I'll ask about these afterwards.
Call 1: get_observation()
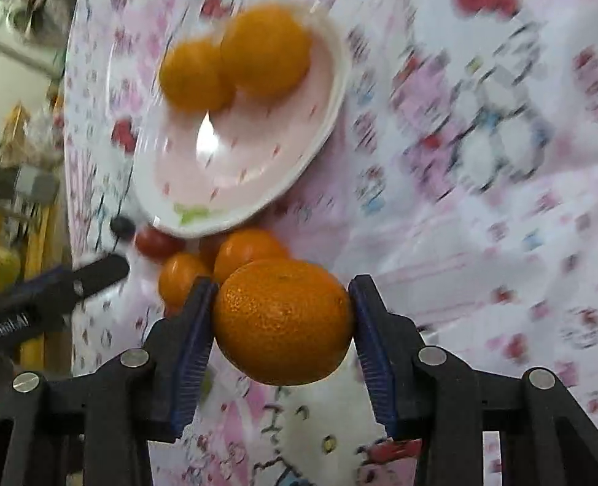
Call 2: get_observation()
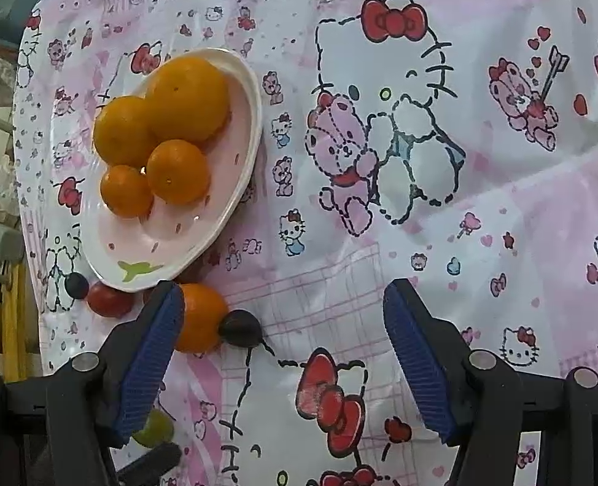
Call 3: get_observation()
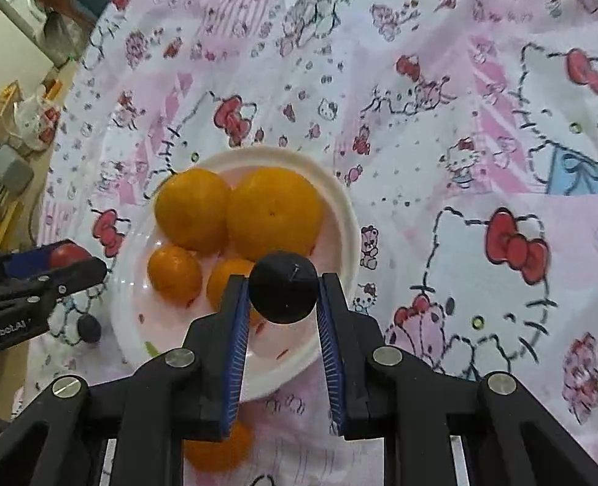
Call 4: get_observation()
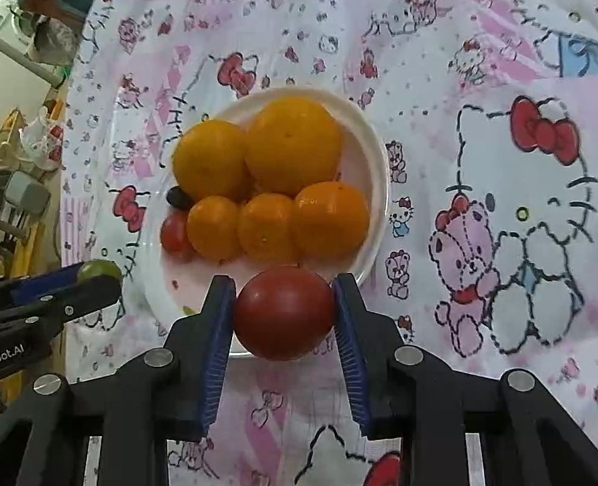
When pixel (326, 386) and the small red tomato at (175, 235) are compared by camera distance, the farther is the small red tomato at (175, 235).
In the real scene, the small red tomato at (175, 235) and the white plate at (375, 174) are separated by 149 mm, point to point.
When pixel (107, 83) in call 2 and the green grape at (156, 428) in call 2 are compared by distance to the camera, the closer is the green grape at (156, 428) in call 2.
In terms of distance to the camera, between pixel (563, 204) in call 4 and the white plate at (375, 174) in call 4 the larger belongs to the white plate at (375, 174) in call 4.
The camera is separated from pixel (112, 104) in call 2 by 264 mm.
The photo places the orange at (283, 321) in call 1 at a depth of 95 mm.
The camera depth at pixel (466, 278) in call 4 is 183 mm.
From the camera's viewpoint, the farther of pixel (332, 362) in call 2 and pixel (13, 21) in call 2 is pixel (13, 21) in call 2.
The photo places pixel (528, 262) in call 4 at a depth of 167 mm.
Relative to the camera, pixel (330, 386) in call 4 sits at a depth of 206 mm.
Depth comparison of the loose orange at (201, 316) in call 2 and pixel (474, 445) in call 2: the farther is the loose orange at (201, 316) in call 2.
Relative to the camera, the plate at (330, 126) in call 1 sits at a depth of 198 mm.
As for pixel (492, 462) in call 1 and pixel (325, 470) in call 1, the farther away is pixel (325, 470) in call 1.
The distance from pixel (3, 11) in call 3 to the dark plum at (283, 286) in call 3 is 2788 mm.
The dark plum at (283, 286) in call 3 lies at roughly 115 mm from the camera.
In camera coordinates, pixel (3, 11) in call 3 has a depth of 1540 mm.
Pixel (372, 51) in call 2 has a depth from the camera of 196 mm.
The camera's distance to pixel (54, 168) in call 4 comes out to 1670 mm.
